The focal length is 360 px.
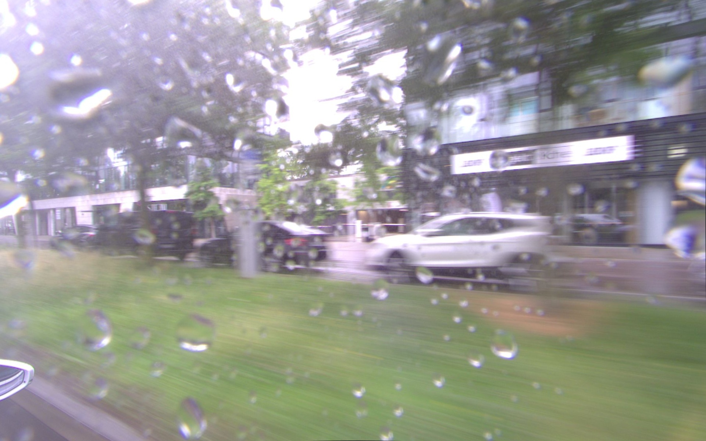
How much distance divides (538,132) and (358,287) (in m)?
3.92

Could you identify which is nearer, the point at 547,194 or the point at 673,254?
the point at 547,194

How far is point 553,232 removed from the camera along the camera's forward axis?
15.6 ft

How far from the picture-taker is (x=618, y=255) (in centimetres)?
1289

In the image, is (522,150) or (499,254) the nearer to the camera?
(499,254)

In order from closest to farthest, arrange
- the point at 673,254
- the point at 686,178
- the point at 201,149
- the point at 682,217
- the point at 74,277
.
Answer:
the point at 74,277 < the point at 201,149 < the point at 673,254 < the point at 686,178 < the point at 682,217

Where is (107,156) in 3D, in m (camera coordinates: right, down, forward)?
(-9.04, -2.50, 13.25)

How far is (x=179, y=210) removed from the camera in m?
14.1

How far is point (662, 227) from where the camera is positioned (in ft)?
47.6

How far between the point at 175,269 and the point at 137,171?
114 inches

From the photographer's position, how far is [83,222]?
4146 centimetres

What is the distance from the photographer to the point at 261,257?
10218 millimetres

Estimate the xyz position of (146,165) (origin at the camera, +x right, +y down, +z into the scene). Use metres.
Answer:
(-5.88, -1.69, 10.27)

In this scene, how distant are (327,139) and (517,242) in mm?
4154

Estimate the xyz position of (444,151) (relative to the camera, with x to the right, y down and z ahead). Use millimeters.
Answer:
(4810, -3820, 19056)

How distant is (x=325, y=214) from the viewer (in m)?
30.6

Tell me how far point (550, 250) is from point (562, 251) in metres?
0.15

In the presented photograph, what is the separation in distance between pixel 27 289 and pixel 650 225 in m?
19.9

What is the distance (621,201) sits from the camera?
17425mm

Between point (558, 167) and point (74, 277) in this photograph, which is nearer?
point (558, 167)

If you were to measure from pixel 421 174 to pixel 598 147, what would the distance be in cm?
809

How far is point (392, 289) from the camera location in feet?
22.3

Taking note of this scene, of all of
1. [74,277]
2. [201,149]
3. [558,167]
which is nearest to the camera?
[558,167]
